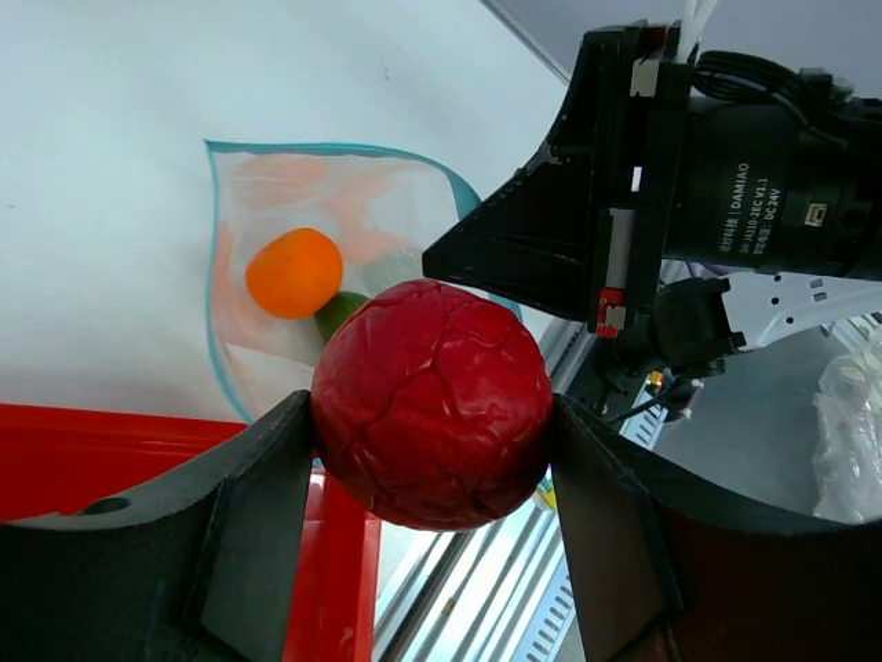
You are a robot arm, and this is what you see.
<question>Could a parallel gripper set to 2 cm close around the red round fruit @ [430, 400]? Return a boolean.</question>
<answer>False</answer>
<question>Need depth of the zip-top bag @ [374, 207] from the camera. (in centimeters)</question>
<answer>51.0 cm</answer>
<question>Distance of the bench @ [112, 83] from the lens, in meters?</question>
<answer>0.439 m</answer>
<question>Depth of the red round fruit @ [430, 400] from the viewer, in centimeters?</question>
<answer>12.0 cm</answer>
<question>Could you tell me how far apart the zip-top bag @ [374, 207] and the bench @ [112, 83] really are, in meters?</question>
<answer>0.236 m</answer>
